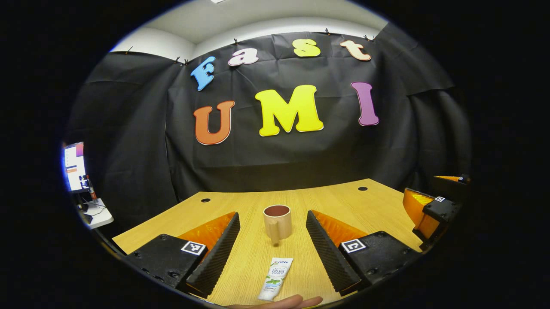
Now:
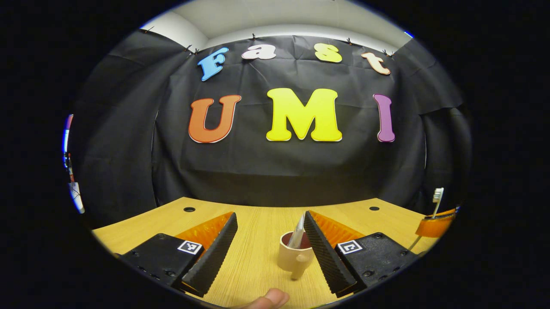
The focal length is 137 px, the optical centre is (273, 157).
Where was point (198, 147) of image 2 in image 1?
[206, 148]
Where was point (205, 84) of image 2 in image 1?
[202, 93]
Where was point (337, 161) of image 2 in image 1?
[322, 147]
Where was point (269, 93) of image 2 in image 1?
[256, 96]
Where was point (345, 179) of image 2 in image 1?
[332, 162]
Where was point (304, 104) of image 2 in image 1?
[287, 102]
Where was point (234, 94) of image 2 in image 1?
[228, 100]
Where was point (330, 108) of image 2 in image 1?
[310, 102]
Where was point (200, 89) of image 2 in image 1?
[199, 98]
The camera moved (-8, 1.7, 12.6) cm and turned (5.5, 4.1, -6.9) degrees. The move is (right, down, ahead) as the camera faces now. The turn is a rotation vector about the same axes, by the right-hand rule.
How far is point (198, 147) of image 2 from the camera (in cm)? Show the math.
In image 1: (206, 148)
Lens distortion: too large to triangulate
Estimated depth ≈ 59.3 cm
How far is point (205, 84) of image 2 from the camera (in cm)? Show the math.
In image 1: (202, 93)
Lens distortion: too large to triangulate
Estimated depth ≈ 62.5 cm
